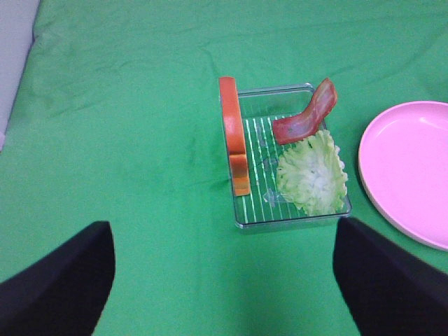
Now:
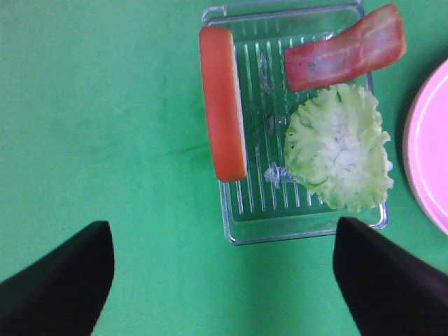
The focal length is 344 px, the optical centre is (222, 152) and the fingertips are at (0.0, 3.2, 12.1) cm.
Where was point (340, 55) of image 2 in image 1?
[307, 121]
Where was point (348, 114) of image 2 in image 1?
[317, 152]
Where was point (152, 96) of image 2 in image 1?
[184, 149]
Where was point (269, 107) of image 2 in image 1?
[264, 154]
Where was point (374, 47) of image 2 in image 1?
[322, 104]
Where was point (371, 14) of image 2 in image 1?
[317, 88]
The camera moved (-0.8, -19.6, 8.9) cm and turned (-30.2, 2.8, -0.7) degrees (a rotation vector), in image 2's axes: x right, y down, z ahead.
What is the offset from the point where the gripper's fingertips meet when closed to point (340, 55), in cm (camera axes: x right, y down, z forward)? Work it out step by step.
In image 1: (307, 121)
Lens distortion: small
Without the rotation = (307, 121) rotated by (30.2, -2.8, 0.7) degrees = (307, -89)
Disparity in y = -89 - 55 = -144 px
Pixels from centre = -89 - 152 = -241 px
Depth = (focal length * move down - pixels from centre * move ahead) / disparity = (344 * (-19.6) - (-241) * 8.9) / (-144) = (-6742.4 - (-2144.9)) / (-144) = -4597.5 / (-144) = 31.9 cm
Right of the camera: about 10.8 cm
Down from the camera: about -8.9 cm
From the fingertips = (right, down, depth) - fingertips = (10.8, -8.9, 31.9) - (0.0, 3.2, 12.1) = (10.8, -12.1, 19.8) cm
Would closing now pinch that exact spot? no
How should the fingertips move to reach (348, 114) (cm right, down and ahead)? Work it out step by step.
In image 1: (317, 152)
Lens distortion: small
Without the rotation = (317, 152) rotated by (30.2, -2.8, 0.7) degrees = (313, -45)
Disparity in y = -45 - 114 = -159 px
Pixels from centre = -45 - 152 = -197 px
Depth = (focal length * move down - pixels from centre * move ahead) / disparity = (344 * (-19.6) - (-197) * 8.9) / (-159) = (-6742.4 - (-1753.3)) / (-159) = -4989.1 / (-159) = 31.4 cm
Right of the camera = (x - centre x) * depth / focal length = (348 - 222) * 31.4 / 344 = 11.5 cm
Down from the camera = (y - centre y) * depth / focal length = (114 - 152) * 31.4 / 344 = -3.5 cm
From the fingertips = (right, down, depth) - fingertips = (11.5, -3.5, 31.4) - (0.0, 3.2, 12.1) = (11.5, -6.7, 19.3) cm
Would closing now pinch that exact spot? no
